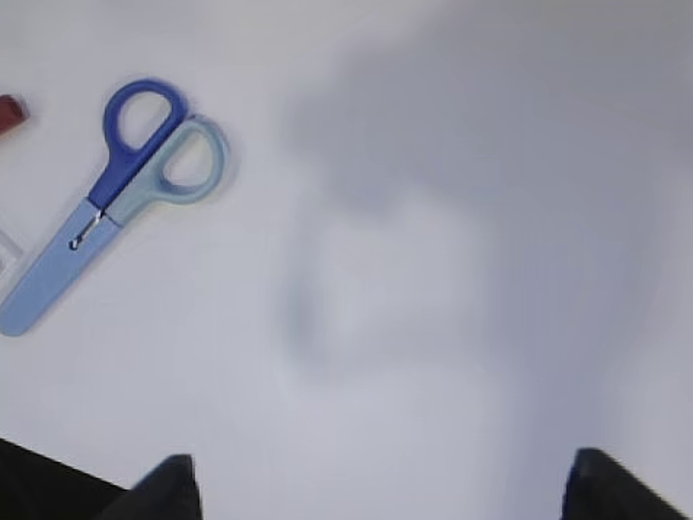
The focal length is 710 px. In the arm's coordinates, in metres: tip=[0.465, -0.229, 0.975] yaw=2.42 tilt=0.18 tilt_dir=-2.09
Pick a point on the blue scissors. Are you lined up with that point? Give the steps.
Blue scissors: at (134, 181)
Spot straight below the gripper: (385, 275)
Offset right in the image ≈ -0.100 m
Offset up in the image ≈ 0.038 m
Image right, in the arm's axes = (cos(yaw), sin(yaw)) = (cos(2.42), sin(2.42)) = (-0.751, 0.661)
Image up, in the arm's axes = (-sin(yaw), cos(yaw)) = (-0.661, -0.751)
Move = offset right * image right + offset up * image up = -0.100 * (-0.751, 0.661) + 0.038 * (-0.661, -0.751) = (0.050, -0.095) m
New position = tip + move = (0.465, -0.229) + (0.050, -0.095) = (0.515, -0.324) m
Length of the move = sqrt(0.050^2 + (-0.095)^2) = 0.107 m
Lined up (within 0.02 m)? 0.107 >= 0.02, so no
